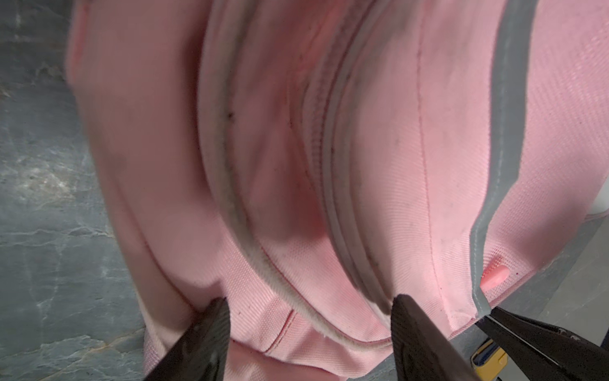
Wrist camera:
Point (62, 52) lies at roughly 10 centimetres from the camera.
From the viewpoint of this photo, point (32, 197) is 12 centimetres away.
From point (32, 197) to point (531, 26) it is 18 centimetres.
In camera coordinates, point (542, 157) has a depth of 11 centimetres.
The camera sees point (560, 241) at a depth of 17 centimetres.
